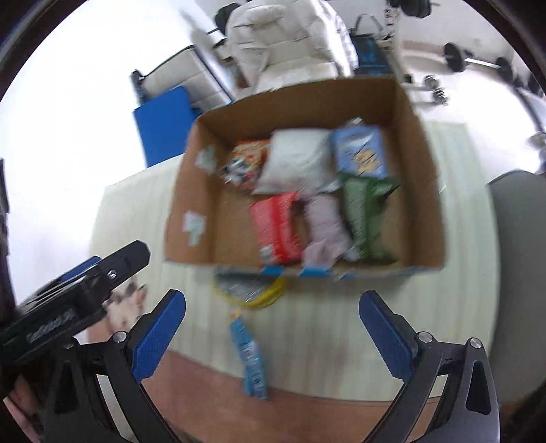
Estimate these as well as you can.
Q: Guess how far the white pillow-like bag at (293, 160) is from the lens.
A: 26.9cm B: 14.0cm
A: A
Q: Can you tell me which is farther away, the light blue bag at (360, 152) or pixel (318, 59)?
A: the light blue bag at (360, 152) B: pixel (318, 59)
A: B
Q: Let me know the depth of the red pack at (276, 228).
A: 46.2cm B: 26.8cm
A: B
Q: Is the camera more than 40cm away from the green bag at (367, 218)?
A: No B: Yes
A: A
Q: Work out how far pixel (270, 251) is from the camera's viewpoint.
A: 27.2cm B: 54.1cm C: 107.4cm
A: A
